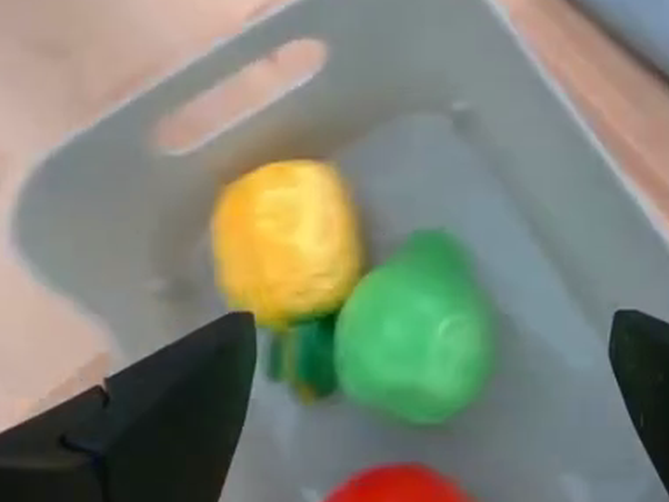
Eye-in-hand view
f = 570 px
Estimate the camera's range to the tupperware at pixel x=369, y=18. roughly 15.6cm
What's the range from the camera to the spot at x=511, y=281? roughly 19.4cm
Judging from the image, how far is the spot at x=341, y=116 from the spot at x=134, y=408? roughly 14.3cm
